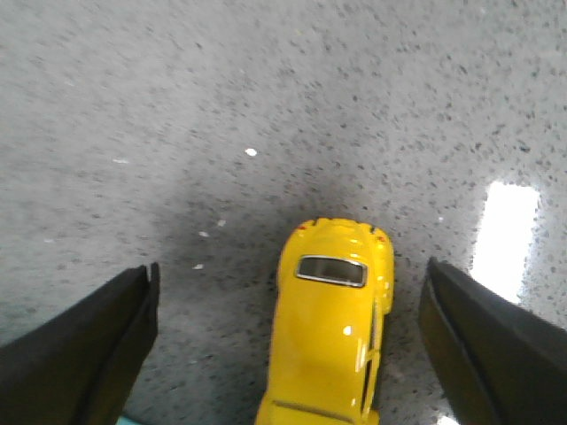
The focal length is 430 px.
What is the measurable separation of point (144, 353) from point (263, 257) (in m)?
0.106

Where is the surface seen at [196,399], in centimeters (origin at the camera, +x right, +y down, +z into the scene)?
(-4.0, 9.5, 20.0)

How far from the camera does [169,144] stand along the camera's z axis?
22.3 cm

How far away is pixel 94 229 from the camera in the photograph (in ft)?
0.743

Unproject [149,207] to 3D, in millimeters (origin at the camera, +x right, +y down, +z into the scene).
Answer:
(-68, 8, 221)

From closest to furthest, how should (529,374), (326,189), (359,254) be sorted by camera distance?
(529,374) < (359,254) < (326,189)

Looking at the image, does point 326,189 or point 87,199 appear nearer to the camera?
point 326,189

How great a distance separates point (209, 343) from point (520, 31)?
0.196 meters

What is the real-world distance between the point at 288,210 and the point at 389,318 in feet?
0.212

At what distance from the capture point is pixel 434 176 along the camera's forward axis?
18.9cm

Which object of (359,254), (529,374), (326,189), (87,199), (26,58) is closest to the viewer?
(529,374)

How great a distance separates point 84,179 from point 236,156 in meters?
0.086

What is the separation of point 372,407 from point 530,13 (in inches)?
7.12

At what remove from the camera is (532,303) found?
173 mm

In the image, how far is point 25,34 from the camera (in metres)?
0.256

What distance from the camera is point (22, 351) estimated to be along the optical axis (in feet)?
0.223

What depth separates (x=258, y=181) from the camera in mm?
208

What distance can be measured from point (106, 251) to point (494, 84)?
0.655 feet

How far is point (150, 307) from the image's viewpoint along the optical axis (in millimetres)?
103

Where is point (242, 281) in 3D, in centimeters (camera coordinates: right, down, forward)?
(-2.0, 4.1, 20.4)

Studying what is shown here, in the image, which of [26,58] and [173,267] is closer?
[173,267]

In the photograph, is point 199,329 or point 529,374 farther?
point 199,329

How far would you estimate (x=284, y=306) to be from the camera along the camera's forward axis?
16.1cm
